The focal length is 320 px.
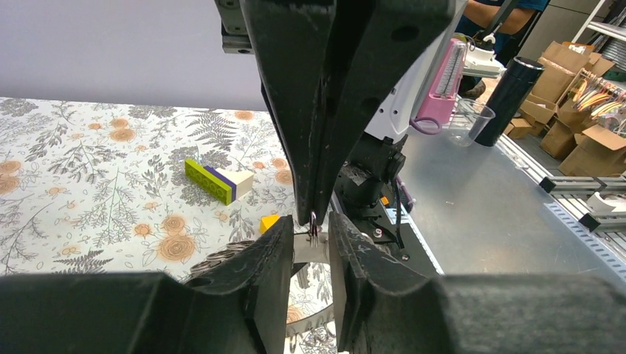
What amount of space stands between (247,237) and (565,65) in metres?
3.90

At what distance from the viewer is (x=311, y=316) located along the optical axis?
0.37 metres

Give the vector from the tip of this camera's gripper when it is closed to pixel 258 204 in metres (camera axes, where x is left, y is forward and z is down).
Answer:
(0.086, 0.353, 0.020)

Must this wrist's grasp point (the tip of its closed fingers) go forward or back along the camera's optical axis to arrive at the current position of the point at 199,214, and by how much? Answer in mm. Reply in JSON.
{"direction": "forward", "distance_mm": 314}

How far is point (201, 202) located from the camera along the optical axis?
482 millimetres

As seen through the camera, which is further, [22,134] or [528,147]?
[528,147]

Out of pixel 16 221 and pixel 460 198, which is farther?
pixel 460 198

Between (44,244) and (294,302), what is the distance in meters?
0.31

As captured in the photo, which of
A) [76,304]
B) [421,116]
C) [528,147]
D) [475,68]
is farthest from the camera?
[528,147]

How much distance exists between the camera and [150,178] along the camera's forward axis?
0.50 meters

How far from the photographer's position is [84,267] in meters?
0.37

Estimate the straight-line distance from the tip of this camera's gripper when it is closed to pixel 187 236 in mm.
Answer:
334

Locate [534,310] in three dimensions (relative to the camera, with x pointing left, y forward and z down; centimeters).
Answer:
(-2.2, 3.1, 1.3)

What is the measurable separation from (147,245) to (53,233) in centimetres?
11.4

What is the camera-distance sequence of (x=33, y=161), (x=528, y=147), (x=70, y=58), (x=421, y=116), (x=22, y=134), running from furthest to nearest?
(x=528, y=147) > (x=421, y=116) > (x=70, y=58) > (x=22, y=134) > (x=33, y=161)

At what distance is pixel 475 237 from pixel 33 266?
625 millimetres

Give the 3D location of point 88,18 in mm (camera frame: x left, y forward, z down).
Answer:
(403, 558, -289)

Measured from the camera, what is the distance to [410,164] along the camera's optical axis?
26.55 inches

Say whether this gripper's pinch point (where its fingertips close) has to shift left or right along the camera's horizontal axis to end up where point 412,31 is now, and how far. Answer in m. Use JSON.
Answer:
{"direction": "right", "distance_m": 0.027}

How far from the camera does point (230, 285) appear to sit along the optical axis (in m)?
0.07

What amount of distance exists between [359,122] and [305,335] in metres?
0.32

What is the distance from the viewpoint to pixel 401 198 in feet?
1.90

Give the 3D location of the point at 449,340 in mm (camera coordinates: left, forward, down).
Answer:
(-12, 29, 15)

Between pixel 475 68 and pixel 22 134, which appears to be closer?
pixel 22 134

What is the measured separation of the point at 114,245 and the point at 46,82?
43.1cm

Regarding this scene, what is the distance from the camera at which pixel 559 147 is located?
279.2 cm

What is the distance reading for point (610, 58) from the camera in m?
3.21
